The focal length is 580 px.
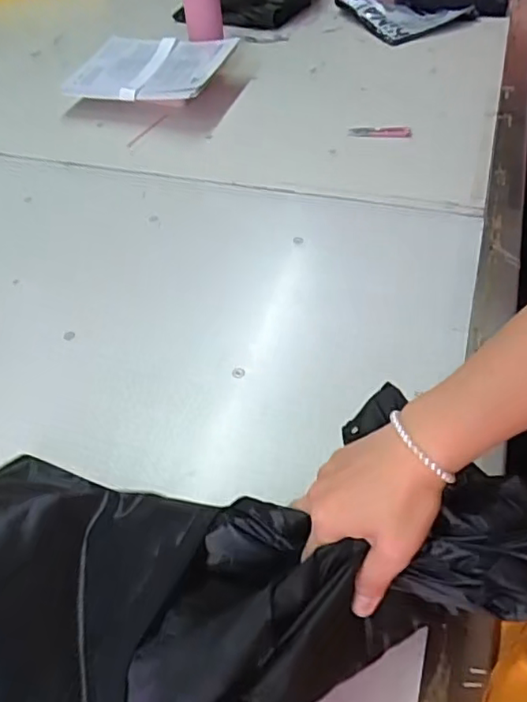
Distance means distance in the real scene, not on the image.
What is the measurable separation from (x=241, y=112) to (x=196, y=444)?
2.517 feet

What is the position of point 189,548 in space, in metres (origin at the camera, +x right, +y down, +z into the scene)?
(-0.050, 0.134, 0.399)

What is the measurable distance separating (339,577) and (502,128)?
34.59 inches

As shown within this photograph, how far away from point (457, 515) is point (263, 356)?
335 mm

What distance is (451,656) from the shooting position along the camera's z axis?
46.0 cm

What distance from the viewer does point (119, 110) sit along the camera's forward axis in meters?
1.03

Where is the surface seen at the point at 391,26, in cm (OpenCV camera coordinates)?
(27.8, -70.3, 123.6)

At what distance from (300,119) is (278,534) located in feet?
3.09

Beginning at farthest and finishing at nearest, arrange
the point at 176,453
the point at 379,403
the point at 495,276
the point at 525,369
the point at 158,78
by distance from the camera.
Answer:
the point at 158,78
the point at 495,276
the point at 176,453
the point at 379,403
the point at 525,369

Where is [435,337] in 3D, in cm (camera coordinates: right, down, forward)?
(19.8, -1.5, 66.7)

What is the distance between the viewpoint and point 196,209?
0.87 metres

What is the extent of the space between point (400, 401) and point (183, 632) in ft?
0.69

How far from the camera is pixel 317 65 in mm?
1133

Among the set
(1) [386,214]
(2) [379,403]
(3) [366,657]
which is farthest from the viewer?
(1) [386,214]

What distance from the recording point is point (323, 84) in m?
1.14

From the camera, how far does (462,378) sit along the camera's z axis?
360 mm

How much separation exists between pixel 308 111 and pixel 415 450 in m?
0.94

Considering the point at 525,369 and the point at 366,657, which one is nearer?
the point at 525,369

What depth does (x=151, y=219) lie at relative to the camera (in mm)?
842

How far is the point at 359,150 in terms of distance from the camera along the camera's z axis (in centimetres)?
115.9

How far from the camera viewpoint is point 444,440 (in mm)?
350

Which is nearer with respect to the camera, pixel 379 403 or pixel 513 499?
pixel 513 499

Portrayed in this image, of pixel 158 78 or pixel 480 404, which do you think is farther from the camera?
pixel 158 78
